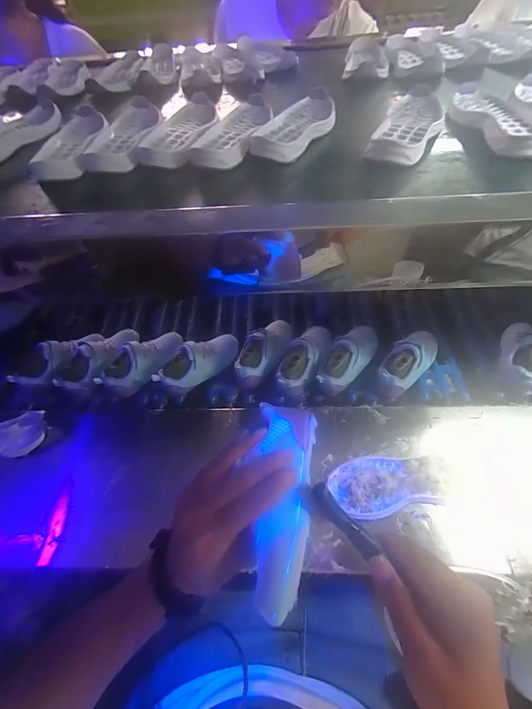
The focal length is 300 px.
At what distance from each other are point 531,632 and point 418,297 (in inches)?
22.94

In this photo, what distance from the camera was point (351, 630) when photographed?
429 mm

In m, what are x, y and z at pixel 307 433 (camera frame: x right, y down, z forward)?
(0.041, 0.078, 0.292)

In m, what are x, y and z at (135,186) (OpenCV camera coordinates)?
(-0.179, -0.229, 0.405)

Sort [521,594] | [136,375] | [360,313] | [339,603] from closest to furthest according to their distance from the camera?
[521,594] < [339,603] < [136,375] < [360,313]

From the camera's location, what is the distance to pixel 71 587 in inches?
16.20

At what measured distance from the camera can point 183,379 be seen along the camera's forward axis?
575mm

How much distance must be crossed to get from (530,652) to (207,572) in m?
0.478

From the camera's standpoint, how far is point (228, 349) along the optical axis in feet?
2.066

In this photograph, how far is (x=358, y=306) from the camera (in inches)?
28.11

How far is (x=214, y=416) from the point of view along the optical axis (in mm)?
560

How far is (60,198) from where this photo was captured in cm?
36.9

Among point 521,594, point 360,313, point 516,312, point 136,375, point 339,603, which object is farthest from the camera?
point 516,312

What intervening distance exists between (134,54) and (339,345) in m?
0.730

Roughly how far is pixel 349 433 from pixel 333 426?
0.094ft

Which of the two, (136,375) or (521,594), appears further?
(136,375)

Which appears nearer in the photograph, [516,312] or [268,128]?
[268,128]

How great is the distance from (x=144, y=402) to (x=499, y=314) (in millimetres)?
1058

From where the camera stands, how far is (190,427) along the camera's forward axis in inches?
21.84

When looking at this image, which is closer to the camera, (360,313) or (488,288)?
(360,313)

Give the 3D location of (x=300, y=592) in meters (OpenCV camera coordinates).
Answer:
(0.055, 0.374, 0.466)

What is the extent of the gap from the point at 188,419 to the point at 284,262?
331 mm

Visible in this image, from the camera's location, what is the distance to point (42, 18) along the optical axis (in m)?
0.966
